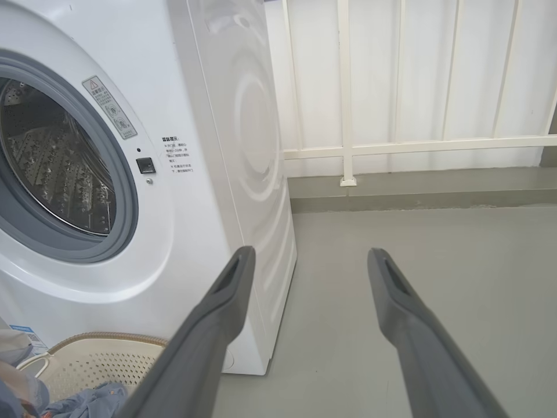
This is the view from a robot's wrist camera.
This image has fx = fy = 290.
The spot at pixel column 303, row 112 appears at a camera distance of 42.2 in.
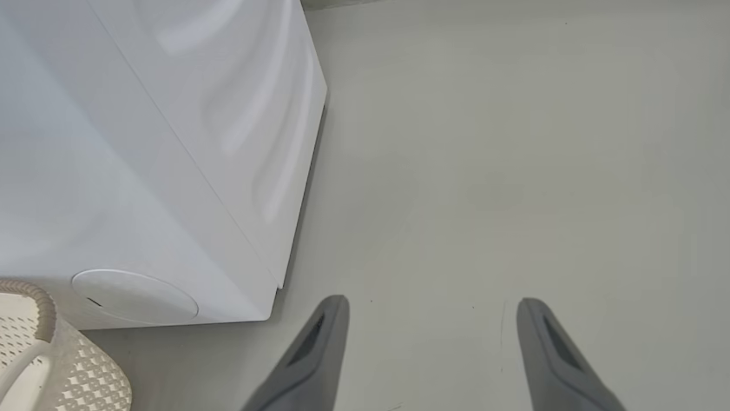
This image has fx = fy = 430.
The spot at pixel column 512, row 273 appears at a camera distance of 15.6 in.
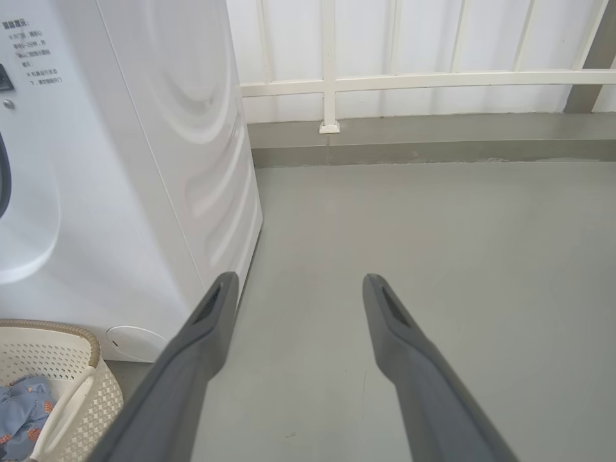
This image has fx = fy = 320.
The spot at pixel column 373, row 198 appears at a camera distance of 32.2 in.
